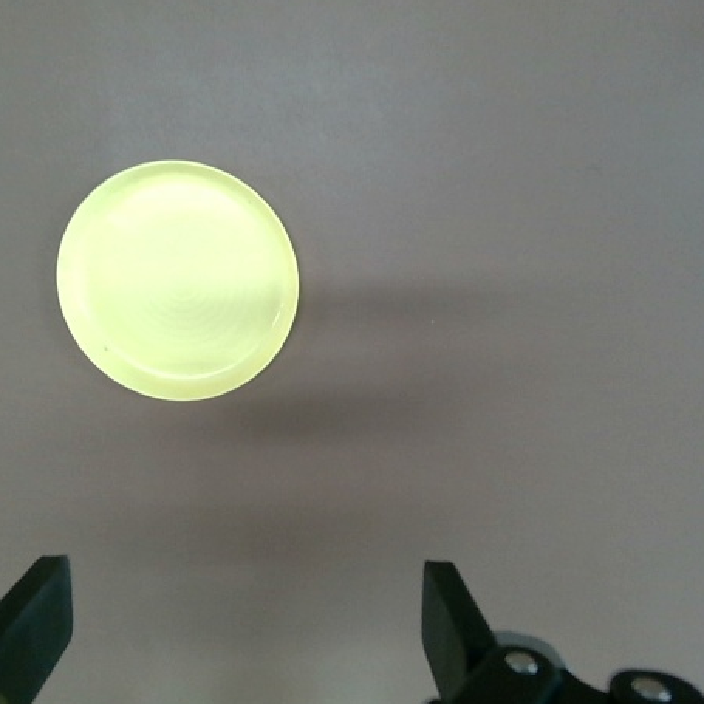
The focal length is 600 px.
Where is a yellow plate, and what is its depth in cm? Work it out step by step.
Location: (175, 259)
Edges: (58, 280), (297, 280)
Span in pixels = 297 - 58 = 239 px
Real span ≈ 18.9 cm
Distance from the camera = focal length × real span / span in pixels = 600 × 18.9 / 239 = 47.4 cm
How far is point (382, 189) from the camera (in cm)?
46.1
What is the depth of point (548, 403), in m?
0.504
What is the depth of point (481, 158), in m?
0.456
